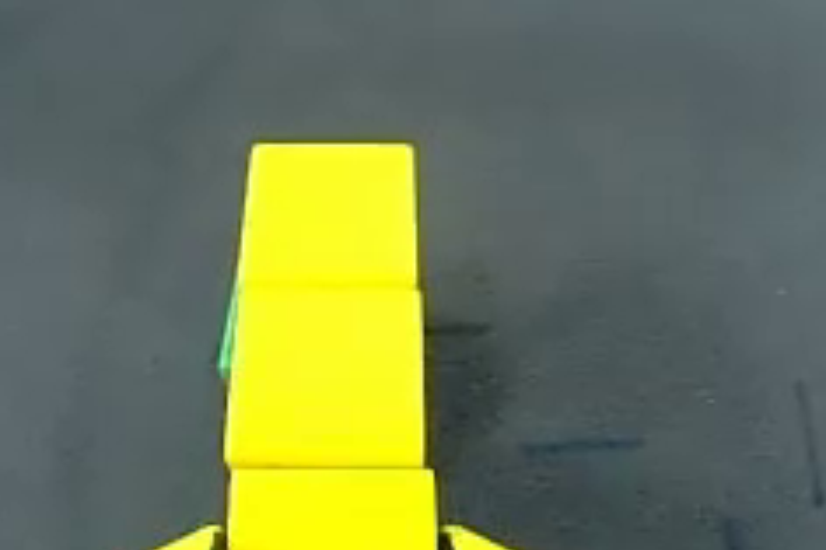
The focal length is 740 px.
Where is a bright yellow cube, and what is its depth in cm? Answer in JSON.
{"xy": [323, 390], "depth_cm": 11.0}
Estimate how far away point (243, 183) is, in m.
0.24
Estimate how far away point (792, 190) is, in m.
0.23
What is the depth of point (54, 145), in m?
0.25
